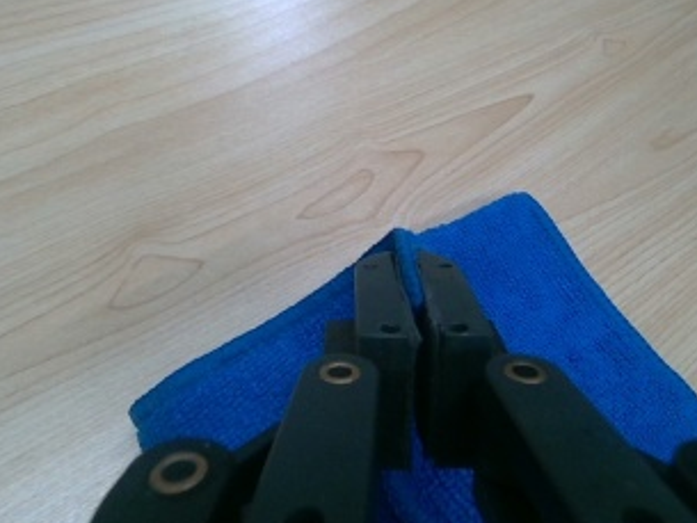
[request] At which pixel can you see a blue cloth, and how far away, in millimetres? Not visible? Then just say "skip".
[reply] 554,300, 179 millimetres
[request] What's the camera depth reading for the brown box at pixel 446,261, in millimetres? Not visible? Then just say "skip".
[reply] skip
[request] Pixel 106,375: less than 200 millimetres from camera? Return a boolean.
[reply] true
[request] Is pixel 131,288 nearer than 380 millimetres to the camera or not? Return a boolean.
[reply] true
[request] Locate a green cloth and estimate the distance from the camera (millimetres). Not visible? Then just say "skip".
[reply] skip
